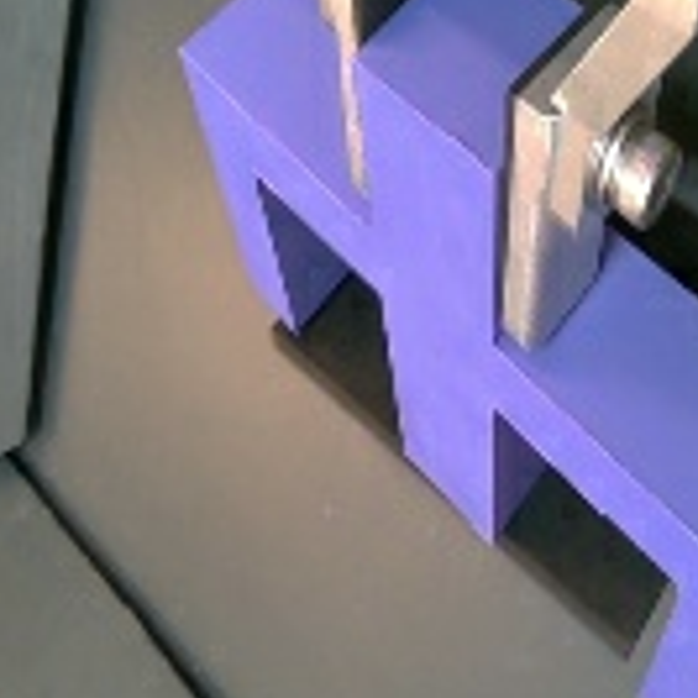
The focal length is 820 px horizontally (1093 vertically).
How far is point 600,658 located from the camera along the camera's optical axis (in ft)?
0.75

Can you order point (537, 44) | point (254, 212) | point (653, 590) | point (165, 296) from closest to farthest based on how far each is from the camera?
point (537, 44) → point (653, 590) → point (254, 212) → point (165, 296)

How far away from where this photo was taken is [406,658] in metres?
0.28

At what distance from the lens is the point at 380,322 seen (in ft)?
0.77

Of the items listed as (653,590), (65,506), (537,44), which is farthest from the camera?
(65,506)

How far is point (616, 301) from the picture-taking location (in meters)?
0.15

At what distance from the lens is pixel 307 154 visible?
0.566 ft

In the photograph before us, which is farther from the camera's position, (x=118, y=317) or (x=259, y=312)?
(x=118, y=317)

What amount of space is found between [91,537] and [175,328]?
0.10 m

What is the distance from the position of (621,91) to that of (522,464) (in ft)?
0.32

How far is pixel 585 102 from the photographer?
103 millimetres

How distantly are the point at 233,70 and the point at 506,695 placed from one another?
16.2 centimetres

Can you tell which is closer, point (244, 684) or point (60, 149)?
point (244, 684)

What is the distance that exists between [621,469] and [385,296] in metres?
0.06

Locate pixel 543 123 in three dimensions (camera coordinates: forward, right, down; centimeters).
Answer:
(10.7, 2.6, -2.2)

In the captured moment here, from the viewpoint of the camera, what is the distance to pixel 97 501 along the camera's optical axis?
375 mm

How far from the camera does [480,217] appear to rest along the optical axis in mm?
128

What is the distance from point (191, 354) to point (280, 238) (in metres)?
0.12

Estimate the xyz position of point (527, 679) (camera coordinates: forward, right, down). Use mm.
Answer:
(246, 55, 76)

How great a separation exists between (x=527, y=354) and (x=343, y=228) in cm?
4.7

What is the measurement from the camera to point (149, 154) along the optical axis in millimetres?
321

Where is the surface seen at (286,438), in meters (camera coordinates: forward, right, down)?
(0.296, -0.022, 0.024)
